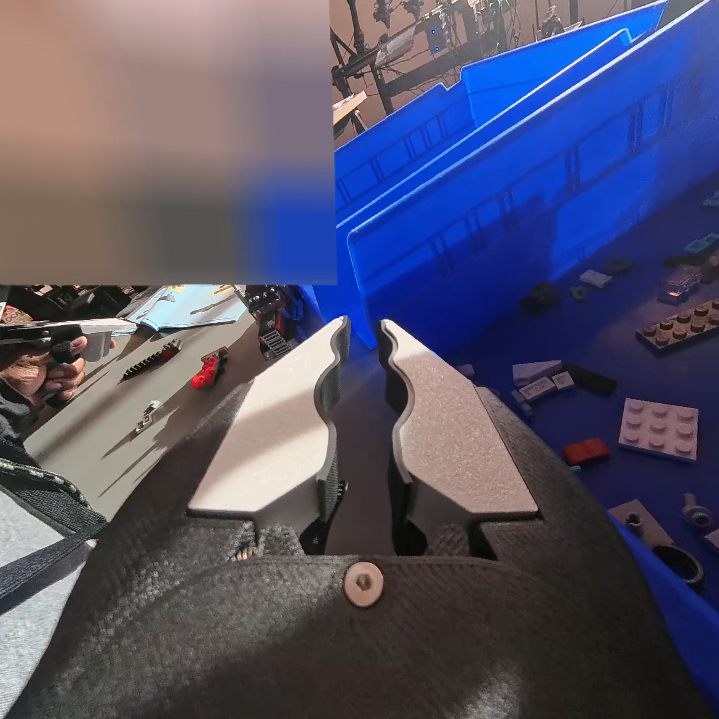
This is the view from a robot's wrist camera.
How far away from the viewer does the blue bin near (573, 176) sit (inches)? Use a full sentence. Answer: The camera sees the blue bin near (573, 176) at a depth of 7.7 inches.
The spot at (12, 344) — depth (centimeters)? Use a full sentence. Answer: The spot at (12, 344) has a depth from the camera of 45.6 centimeters.
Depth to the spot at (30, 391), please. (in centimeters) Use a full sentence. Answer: Along the camera's viewing axis, the spot at (30, 391) is 46.8 centimeters out.
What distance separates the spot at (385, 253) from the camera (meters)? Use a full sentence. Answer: From the lens, the spot at (385, 253) is about 0.184 meters away.
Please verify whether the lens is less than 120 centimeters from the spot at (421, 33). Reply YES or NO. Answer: NO.
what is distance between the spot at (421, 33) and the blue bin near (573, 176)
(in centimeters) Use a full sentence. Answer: The direct distance between the spot at (421, 33) and the blue bin near (573, 176) works out to 329.6 centimeters.
